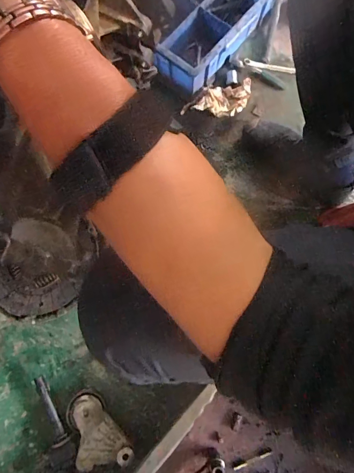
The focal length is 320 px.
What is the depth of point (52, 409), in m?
0.566
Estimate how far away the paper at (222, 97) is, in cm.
71.5
